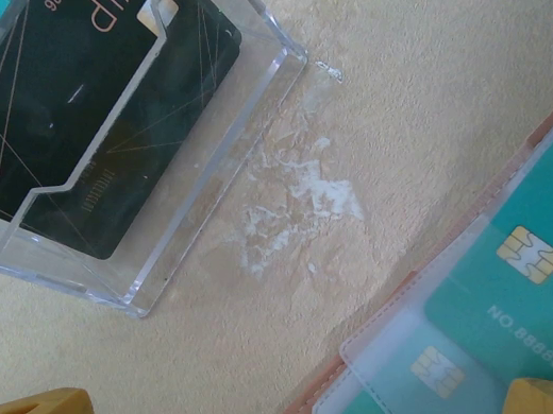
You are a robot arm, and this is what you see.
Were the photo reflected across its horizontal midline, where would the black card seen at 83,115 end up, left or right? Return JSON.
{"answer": "left"}

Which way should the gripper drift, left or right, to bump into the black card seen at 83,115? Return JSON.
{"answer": "left"}

